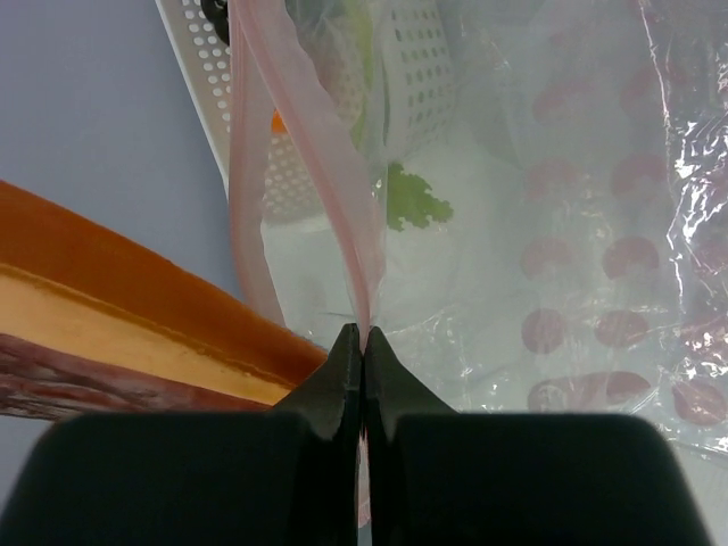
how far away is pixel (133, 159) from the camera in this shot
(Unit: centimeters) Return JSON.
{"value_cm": 56}
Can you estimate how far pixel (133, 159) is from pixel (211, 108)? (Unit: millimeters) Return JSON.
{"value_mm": 221}
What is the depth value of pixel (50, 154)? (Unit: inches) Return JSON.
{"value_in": 20}
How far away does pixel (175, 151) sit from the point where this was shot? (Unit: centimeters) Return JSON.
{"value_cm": 60}
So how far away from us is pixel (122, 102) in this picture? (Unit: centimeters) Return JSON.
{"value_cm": 54}
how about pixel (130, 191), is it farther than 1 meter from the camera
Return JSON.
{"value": false}
